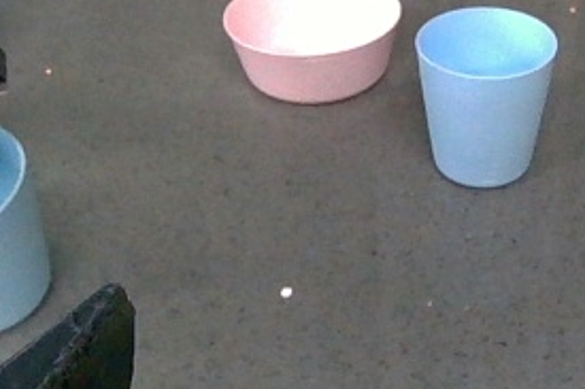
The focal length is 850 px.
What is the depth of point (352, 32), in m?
0.625
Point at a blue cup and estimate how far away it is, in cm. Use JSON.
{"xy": [483, 56], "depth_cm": 50.7}
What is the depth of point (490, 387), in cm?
37.4
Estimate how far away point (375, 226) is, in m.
0.464
